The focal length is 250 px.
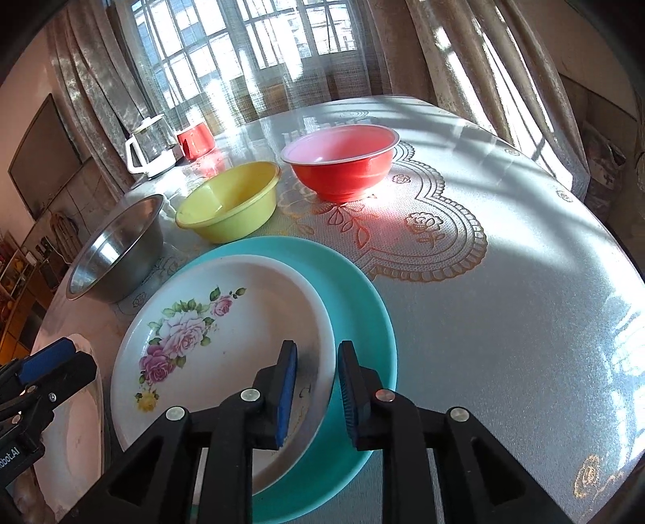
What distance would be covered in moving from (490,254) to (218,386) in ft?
0.68

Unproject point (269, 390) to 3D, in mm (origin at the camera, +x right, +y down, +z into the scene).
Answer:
(-18, 40, 85)

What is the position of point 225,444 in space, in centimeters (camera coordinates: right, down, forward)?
(-2.5, 4.5, 5.5)

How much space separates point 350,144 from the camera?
0.24m

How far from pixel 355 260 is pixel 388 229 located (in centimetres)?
4.3

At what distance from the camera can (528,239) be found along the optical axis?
0.15 metres

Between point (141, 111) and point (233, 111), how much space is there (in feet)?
1.47

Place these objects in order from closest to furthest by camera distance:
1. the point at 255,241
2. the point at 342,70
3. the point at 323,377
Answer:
the point at 323,377
the point at 255,241
the point at 342,70

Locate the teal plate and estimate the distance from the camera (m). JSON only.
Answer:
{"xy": [363, 290], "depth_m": 0.145}

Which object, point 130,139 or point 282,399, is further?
point 130,139

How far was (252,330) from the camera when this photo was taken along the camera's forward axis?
0.15 meters

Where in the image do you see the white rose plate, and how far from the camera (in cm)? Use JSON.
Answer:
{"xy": [226, 330], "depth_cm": 15.3}

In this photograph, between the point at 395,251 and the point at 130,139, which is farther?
the point at 130,139

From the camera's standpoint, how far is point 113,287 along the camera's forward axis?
19.3 cm

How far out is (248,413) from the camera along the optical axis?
0.07 meters

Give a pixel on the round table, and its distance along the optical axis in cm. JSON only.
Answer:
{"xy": [503, 282], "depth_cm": 13.6}

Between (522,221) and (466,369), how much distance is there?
0.16 metres

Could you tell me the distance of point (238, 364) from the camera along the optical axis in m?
0.14

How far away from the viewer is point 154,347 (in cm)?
15.0

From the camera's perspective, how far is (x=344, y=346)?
0.11 metres
